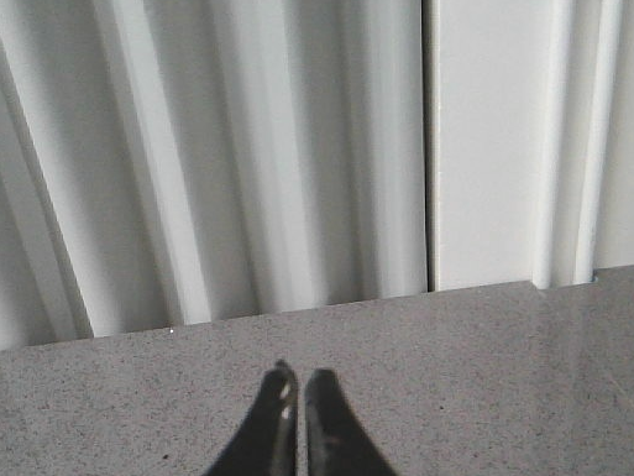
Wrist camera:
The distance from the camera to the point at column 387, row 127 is 66 cm.
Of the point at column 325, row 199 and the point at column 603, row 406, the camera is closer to the point at column 603, row 406.
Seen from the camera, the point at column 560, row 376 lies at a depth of 58 cm.
